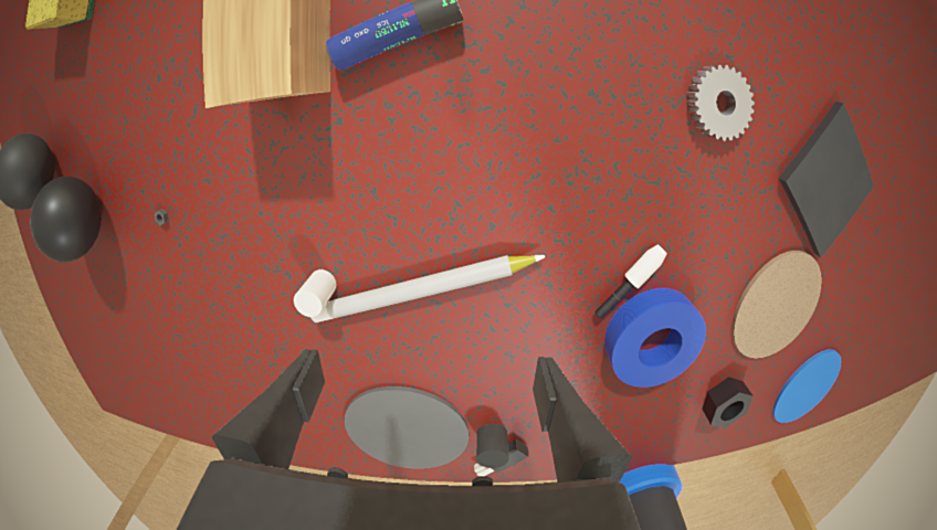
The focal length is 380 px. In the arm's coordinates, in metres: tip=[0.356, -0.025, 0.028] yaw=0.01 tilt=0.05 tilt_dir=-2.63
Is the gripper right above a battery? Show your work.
Battery: at (391, 30)
Spot straight below the gripper: (446, 263)
Gap right in the picture ≈ -0.027 m
Gap up in the picture ≈ 0.125 m
Picture right, in the arm's axes = (cos(yaw), sin(yaw)) = (cos(0.01), sin(0.01)) = (1.000, 0.010)
Picture up, in the arm's axes = (-sin(yaw), cos(yaw)) = (-0.010, 1.000)
Move = gap right × picture right + gap up × picture up = -0.027 × (1.000, 0.010) + 0.125 × (-0.010, 1.000) = (-0.028, 0.125) m
New position = tip + move = (0.356, -0.025) + (-0.028, 0.125) = (0.328, 0.100) m
Length of the move = √((-0.028)² + 0.125²) = 0.128 m
Lined up (within 0.02 m)? 0.128 ≥ 0.02, so no
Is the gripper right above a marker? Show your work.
Marker: at (425, 286)
Spot straight below the gripper: (446, 263)
Gap right in the picture ≈ -0.010 m
Gap up in the picture ≈ -0.010 m
Picture right, in the arm's axes = (cos(yaw), sin(yaw)) = (cos(0.01), sin(0.01)) = (1.000, 0.010)
Picture up, in the arm's axes = (-sin(yaw), cos(yaw)) = (-0.010, 1.000)
Move = gap right × picture right + gap up × picture up = -0.010 × (1.000, 0.010) + (-0.010) × (-0.010, 1.000) = (-0.010, -0.010) m
New position = tip + move = (0.356, -0.025) + (-0.010, -0.010) = (0.346, -0.035) m
Length of the move = √((-0.010)² + (-0.010)²) = 0.014 m
Lined up (within 0.02 m)? 0.014 < 0.02, so yes
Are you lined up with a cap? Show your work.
Cap: at (315, 293)
Spot straight below the gripper: (446, 263)
Gap right in the picture ≈ -0.072 m
Gap up in the picture ≈ -0.010 m
Picture right, in the arm's axes = (cos(yaw), sin(yaw)) = (cos(0.01), sin(0.01)) = (1.000, 0.010)
Picture up, in the arm's axes = (-sin(yaw), cos(yaw)) = (-0.010, 1.000)
Move = gap right × picture right + gap up × picture up = -0.072 × (1.000, 0.010) + (-0.010) × (-0.010, 1.000) = (-0.072, -0.011) m
New position = tip + move = (0.356, -0.025) + (-0.072, -0.011) = (0.284, -0.036) m
Length of the move = √((-0.072)² + (-0.011)²) = 0.073 m
Lined up (within 0.02 m)? 0.073 ≥ 0.02, so no
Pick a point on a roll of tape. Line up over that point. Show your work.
Roll of tape: at (646, 320)
Spot straight below the gripper: (446, 263)
Gap right in the picture ≈ 0.122 m
Gap up in the picture ≈ -0.022 m
Picture right, in the arm's axes = (cos(yaw), sin(yaw)) = (cos(0.01), sin(0.01)) = (1.000, 0.010)
Picture up, in the arm's axes = (-sin(yaw), cos(yaw)) = (-0.010, 1.000)
Move = gap right × picture right + gap up × picture up = 0.122 × (1.000, 0.010) + (-0.022) × (-0.010, 1.000) = (0.122, -0.021) m
New position = tip + move = (0.356, -0.025) + (0.122, -0.021) = (0.478, -0.046) m
Length of the move = √(0.122² + (-0.021)²) = 0.124 m
Already lined up (within 0.02 m)? 0.124 ≥ 0.02, so no
